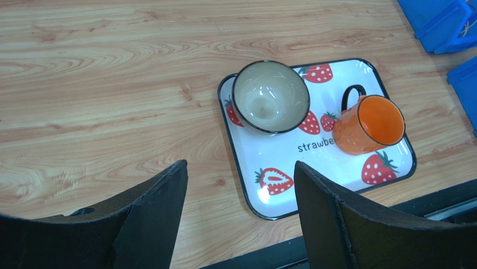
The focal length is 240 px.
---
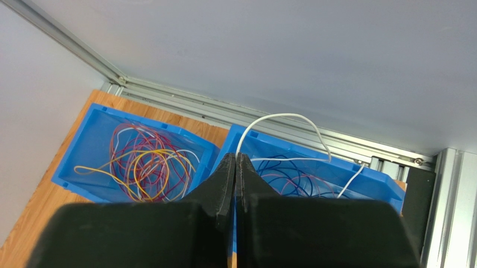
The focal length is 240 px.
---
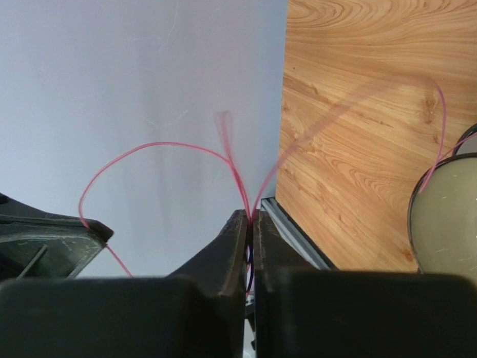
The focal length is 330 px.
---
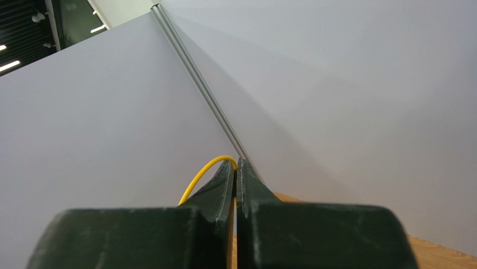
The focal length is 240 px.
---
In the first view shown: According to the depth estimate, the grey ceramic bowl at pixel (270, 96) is 44.5 cm from the camera.
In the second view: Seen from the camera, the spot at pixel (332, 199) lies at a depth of 3.5 cm.
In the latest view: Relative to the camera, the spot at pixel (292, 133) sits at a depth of 79.3 cm.
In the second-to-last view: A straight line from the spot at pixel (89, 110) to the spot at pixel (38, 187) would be 17.5 cm long.
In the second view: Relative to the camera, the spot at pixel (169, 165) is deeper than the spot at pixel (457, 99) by 21.9 cm.
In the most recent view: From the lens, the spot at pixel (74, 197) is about 77.9 cm away.
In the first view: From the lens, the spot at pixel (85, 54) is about 42.1 cm away.
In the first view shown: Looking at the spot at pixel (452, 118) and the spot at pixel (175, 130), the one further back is the spot at pixel (452, 118).
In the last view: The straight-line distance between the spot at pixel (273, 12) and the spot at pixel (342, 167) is 47.9 cm.
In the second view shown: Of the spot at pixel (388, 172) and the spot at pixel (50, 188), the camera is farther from the spot at pixel (50, 188).
